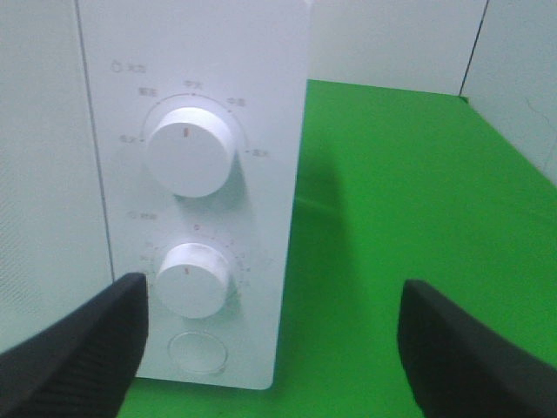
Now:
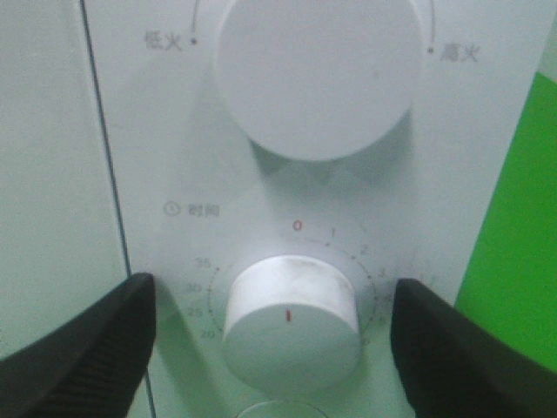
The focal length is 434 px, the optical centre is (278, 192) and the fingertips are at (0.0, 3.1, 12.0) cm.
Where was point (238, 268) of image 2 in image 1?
[167, 248]
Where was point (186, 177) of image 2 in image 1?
[139, 200]
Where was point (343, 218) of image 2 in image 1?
[219, 225]
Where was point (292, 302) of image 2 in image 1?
[188, 264]
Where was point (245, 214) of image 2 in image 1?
[170, 220]
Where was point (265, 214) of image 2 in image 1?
[180, 220]
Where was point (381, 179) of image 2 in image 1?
[235, 207]
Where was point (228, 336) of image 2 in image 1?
[157, 282]
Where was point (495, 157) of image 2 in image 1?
[287, 199]
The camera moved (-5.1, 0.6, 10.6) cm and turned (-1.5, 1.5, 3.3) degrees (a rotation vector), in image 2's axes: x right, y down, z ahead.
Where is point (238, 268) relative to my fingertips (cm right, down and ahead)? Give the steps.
Same point in image 1: (167, 248)
Lens distortion: small
Without the rotation = (167, 248) rotated by (1.5, -1.5, -3.3) degrees = (158, 243)
Disparity in x = 158 − 238 = -80 px
Pixels from centre = 158 − 278 = -120 px
Depth = (focal length × move right − pixels from centre × move ahead) / disparity = (434 × (-5.1) − (-120) × 10.6) / (-80) = (-2213.4 − (-1272)) / (-80) = -941.4 / (-80) = 11.8 cm
Right of the camera = (x − centre x) × depth / focal length = (238 − 278) × 11.8 / 434 = -1.1 cm
Down from the camera = (y − centre y) × depth / focal length = (268 − 192) × 11.8 / 434 = 2.1 cm
Offset = (right, down, depth) − fingertips = (-1.1, 2.1, 11.8) − (0.0, 3.1, 12.0) = (-1.1, -1.0, -0.2) cm
Between the fingers? maybe
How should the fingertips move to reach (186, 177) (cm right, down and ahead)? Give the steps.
Same point in image 1: (139, 200)
Lens distortion: small
Without the rotation = (139, 200) rotated by (1.5, -1.5, -3.3) degrees = (127, 197)
Disparity in x = 127 − 186 = -59 px
Pixels from centre = 127 − 278 = -151 px
Depth = (focal length × move right − pixels from centre × move ahead) / disparity = (434 × (-5.1) − (-151) × 10.6) / (-59) = (-2213.4 − (-1600.6)) / (-59) = -612.8 / (-59) = 10.4 cm
Right of the camera = (x − centre x) × depth / focal length = (186 − 278) × 10.4 / 434 = -2.2 cm
Down from the camera = (y − centre y) × depth / focal length = (177 − 192) × 10.4 / 434 = -0.4 cm
Offset = (right, down, depth) − fingertips = (-2.2, -0.4, 10.4) − (0.0, 3.1, 12.0) = (-2.2, -3.5, -1.6) cm
Between the fingers? no
